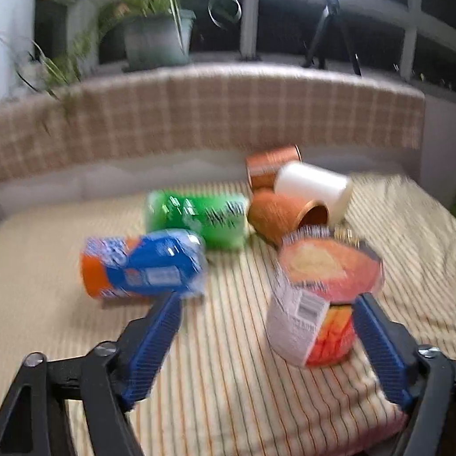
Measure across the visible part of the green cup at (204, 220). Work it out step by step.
Actual span ≈ 11.9 cm
Edges: (144, 219), (247, 221)
Apparent span = sqrt((247 - 144)^2 + (221 - 219)^2) = 103 px
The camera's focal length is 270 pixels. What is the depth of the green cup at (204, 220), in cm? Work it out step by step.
Depth = focal length * actual span / apparent span = 270 * 11.9 / 103 = 31.2 cm
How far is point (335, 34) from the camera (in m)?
1.039
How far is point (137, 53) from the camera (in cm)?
39.8
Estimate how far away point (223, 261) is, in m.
0.319
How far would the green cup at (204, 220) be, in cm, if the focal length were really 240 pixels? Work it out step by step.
Depth = focal length * actual span / apparent span = 240 * 11.9 / 103 = 27.7 cm
